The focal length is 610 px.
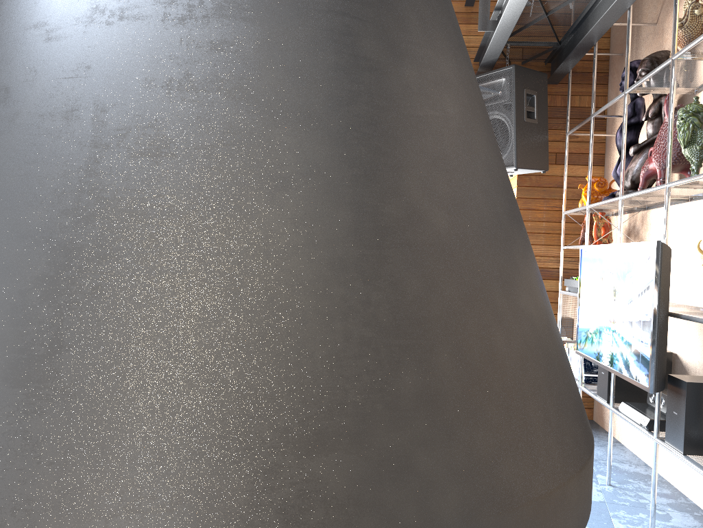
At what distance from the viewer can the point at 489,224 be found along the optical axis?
29.4 inches

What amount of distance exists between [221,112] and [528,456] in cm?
48

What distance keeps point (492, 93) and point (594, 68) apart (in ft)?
2.17

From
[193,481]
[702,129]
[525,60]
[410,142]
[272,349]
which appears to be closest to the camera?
[193,481]

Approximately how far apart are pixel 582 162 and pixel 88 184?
15.2ft

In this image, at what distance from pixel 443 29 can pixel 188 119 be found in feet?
1.32

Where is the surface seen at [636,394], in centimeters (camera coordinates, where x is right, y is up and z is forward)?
(159, -74, 339)

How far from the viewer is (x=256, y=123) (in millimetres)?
617

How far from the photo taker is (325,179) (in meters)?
0.62

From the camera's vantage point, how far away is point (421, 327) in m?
0.61

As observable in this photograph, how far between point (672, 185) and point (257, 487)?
8.79ft

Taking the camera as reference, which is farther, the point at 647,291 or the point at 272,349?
the point at 647,291

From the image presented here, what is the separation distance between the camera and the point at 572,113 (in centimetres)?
468

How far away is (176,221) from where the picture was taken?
1.87 feet

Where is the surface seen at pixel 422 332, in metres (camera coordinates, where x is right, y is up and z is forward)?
(0.07, -0.07, 0.61)

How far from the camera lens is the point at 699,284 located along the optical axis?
3150 mm

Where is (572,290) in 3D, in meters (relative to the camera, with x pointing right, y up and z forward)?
(1.52, -0.19, 4.17)

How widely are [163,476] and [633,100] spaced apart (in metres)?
3.86

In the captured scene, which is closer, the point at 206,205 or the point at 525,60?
the point at 206,205

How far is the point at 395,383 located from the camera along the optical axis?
58cm

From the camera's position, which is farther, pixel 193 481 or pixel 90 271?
pixel 90 271

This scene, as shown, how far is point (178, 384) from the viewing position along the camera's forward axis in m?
0.52

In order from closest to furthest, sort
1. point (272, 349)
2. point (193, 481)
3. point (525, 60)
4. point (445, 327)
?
point (193, 481), point (272, 349), point (445, 327), point (525, 60)
